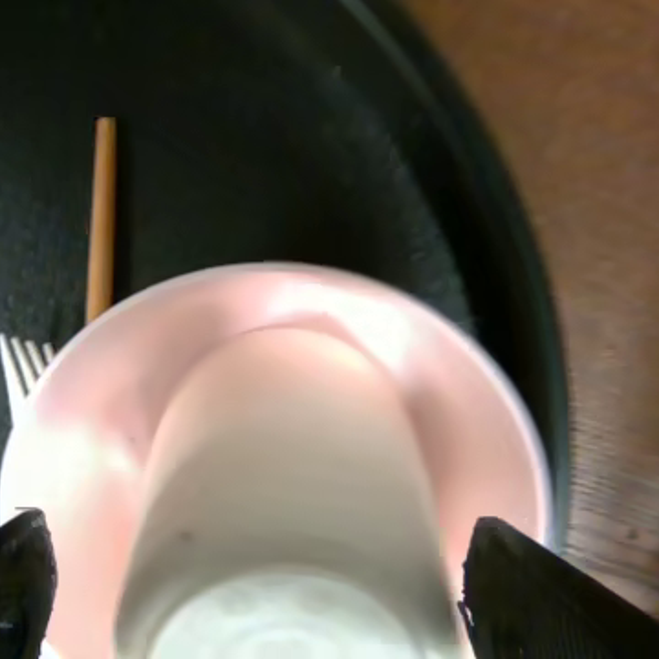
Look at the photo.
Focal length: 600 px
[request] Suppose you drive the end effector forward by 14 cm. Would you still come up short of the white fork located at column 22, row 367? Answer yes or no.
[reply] no
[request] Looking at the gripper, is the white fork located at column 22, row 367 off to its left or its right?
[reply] Left, no doubt.
